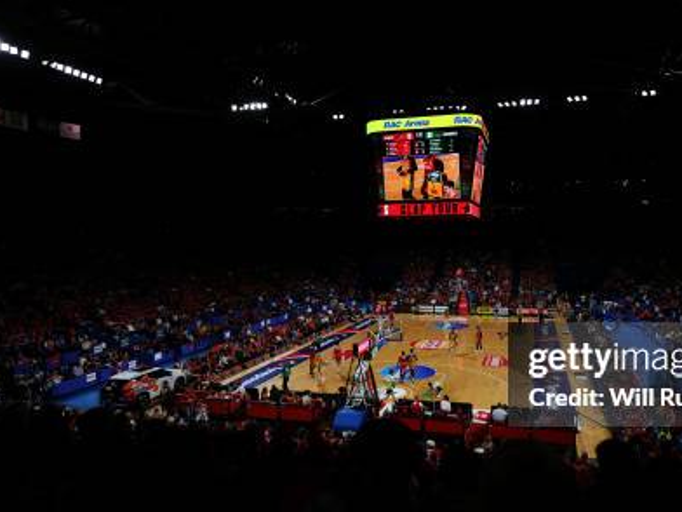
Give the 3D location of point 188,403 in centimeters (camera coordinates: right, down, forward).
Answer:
(-457, 450, 1602)

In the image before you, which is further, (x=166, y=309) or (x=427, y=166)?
(x=166, y=309)

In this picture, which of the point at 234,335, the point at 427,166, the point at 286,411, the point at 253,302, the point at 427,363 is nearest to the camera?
the point at 286,411

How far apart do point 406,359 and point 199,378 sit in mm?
7735

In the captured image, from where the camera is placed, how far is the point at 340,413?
13.8m

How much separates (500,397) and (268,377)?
31.5ft

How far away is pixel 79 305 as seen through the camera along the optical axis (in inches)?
1061

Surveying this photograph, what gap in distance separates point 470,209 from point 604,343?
10559mm

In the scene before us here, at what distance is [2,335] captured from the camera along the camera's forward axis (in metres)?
21.5

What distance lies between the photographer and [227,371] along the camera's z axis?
2186 cm

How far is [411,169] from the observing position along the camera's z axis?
1872cm

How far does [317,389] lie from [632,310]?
812 inches

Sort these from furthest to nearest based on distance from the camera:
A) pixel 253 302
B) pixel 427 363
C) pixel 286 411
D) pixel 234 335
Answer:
1. pixel 253 302
2. pixel 234 335
3. pixel 427 363
4. pixel 286 411

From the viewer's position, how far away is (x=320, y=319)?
3092 centimetres

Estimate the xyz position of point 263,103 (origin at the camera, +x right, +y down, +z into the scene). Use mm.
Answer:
(-3254, -6608, 22160)

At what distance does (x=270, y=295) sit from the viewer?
118 ft

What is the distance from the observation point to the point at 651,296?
31132mm

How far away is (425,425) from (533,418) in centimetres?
292

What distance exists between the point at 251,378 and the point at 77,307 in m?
11.0

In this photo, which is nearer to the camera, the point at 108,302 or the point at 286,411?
the point at 286,411

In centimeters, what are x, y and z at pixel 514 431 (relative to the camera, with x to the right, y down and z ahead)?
(450, 454, 1236)

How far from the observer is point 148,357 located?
22840 millimetres

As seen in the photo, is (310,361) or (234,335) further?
(234,335)
